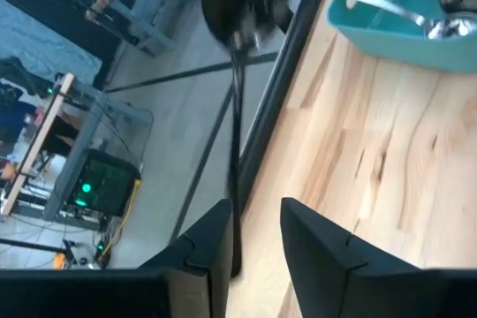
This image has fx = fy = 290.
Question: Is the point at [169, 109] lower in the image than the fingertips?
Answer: No.

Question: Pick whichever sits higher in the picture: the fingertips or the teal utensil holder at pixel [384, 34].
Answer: In the picture, the teal utensil holder at pixel [384, 34] appears higher than the fingertips.

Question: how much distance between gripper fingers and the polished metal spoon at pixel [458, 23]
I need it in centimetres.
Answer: I'd put it at 24.4 cm.

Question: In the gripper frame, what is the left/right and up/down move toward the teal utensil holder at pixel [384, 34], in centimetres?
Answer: To line the gripper up with the teal utensil holder at pixel [384, 34] in its own frame, it should move 11.3 cm right and 7.4 cm up.

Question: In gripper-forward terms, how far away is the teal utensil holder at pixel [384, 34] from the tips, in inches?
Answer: Roughly 6.3 in ahead of the tips.

